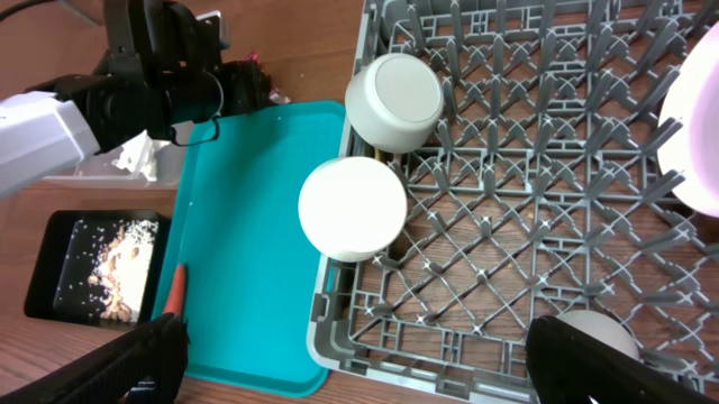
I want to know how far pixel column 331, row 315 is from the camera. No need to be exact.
40 cm.

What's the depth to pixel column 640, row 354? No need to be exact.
35 cm.

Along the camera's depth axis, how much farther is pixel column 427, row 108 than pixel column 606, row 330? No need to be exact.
8 cm.

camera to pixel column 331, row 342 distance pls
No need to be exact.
39 cm.

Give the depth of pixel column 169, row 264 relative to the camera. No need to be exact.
57 cm.

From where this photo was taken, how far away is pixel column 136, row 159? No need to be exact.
54 cm.

